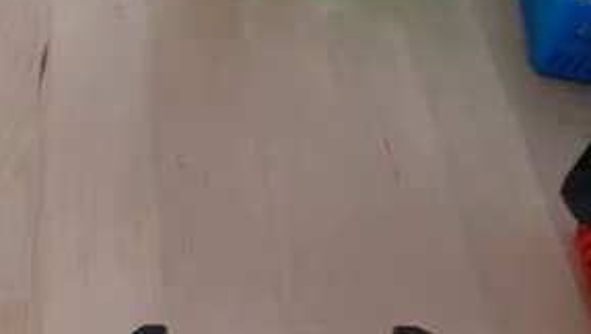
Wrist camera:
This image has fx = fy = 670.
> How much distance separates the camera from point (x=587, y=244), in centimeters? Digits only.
31.4
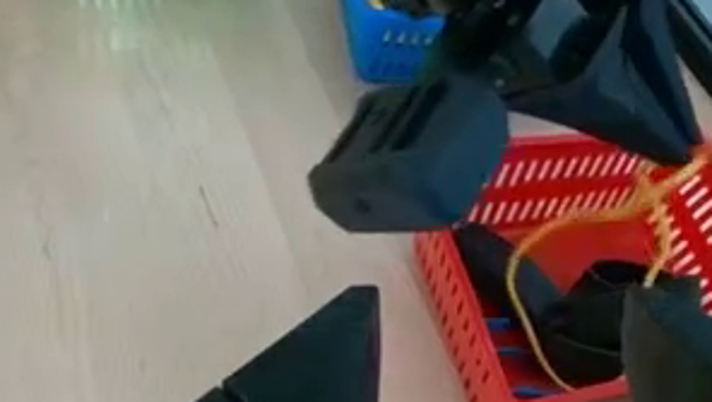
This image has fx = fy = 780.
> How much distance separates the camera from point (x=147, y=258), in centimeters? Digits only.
32.5
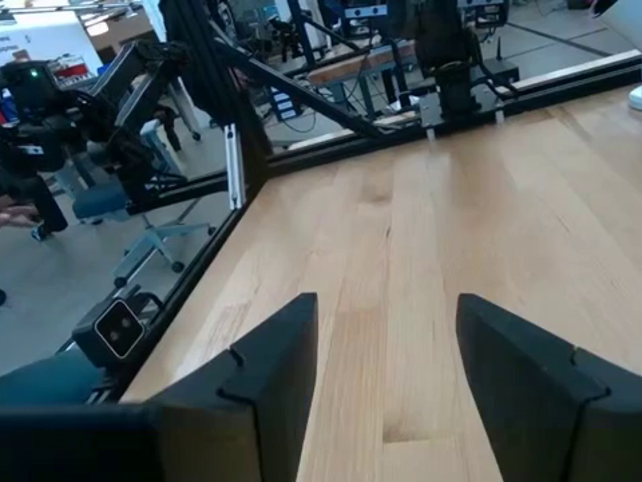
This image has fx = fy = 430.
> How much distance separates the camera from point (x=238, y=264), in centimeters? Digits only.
52.9
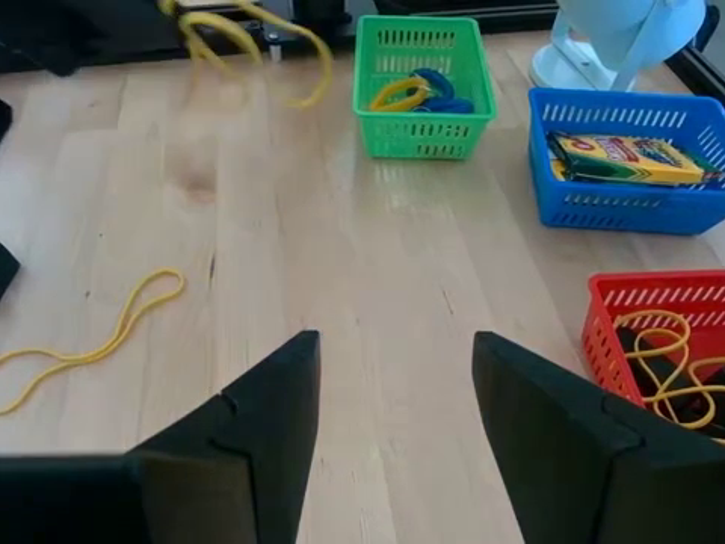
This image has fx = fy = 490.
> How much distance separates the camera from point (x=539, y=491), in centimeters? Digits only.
7.8
